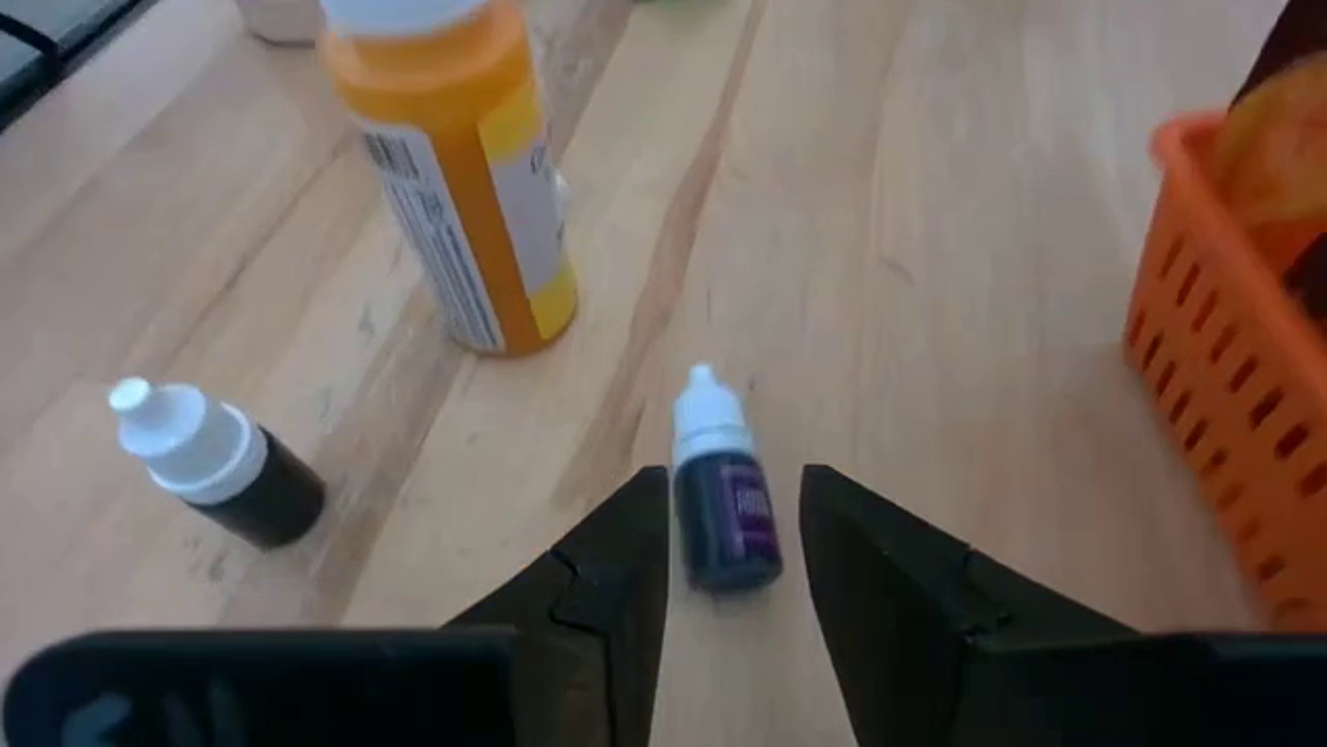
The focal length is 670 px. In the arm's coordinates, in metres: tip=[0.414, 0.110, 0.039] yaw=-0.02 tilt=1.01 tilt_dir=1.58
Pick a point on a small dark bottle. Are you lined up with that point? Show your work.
Small dark bottle: at (724, 499)
Where the gripper would land if lowered straight down: (727, 549)
Gap right in the picture ≈ 0.000 m
Gap up in the picture ≈ 0.009 m
Picture right, in the arm's axes = (cos(yaw), sin(yaw)) = (cos(-0.02), sin(-0.02)) = (1.000, -0.020)
Picture up, in the arm's axes = (-sin(yaw), cos(yaw)) = (0.020, 1.000)
Move = gap right × picture right + gap up × picture up = 0.000 × (1.000, -0.020) + 0.009 × (0.020, 1.000) = (0.000, 0.009) m
New position = tip + move = (0.414, 0.110) + (0.000, 0.009) = (0.414, 0.119) m
Length of the move = √(0.000² + 0.009²) = 0.009 m
Lined up (within 0.02 m)? 0.009 < 0.02, so yes
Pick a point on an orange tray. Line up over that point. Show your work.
Orange tray: at (1245, 330)
Where the gripper would land if lowered straight down: (727, 549)
Gap right in the picture ≈ 0.092 m
Gap up in the picture ≈ 0.026 m
Picture right, in the arm's axes = (cos(yaw), sin(yaw)) = (cos(-0.02), sin(-0.02)) = (1.000, -0.020)
Picture up, in the arm's axes = (-sin(yaw), cos(yaw)) = (0.020, 1.000)
Move = gap right × picture right + gap up × picture up = 0.092 × (1.000, -0.020) + 0.026 × (0.020, 1.000) = (0.093, 0.024) m
New position = tip + move = (0.414, 0.110) + (0.093, 0.024) = (0.507, 0.134) m
Length of the move = √(0.093² + 0.024²) = 0.096 m
Lined up before the move (within 0.02 m)? 0.096 ≥ 0.02, so no
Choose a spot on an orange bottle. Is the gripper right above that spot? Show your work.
Orange bottle: at (459, 177)
Where the gripper would land if lowered straight down: (727, 549)
Gap right in the picture ≈ -0.048 m
Gap up in the picture ≈ 0.052 m
Picture right, in the arm's axes = (cos(yaw), sin(yaw)) = (cos(-0.02), sin(-0.02)) = (1.000, -0.020)
Picture up, in the arm's axes = (-sin(yaw), cos(yaw)) = (0.020, 1.000)
Move = gap right × picture right + gap up × picture up = -0.048 × (1.000, -0.020) + 0.052 × (0.020, 1.000) = (-0.047, 0.053) m
New position = tip + move = (0.414, 0.110) + (-0.047, 0.053) = (0.367, 0.163) m
Length of the move = √((-0.047)² + 0.053²) = 0.071 m
Lined up (within 0.02 m)? 0.071 ≥ 0.02, so no
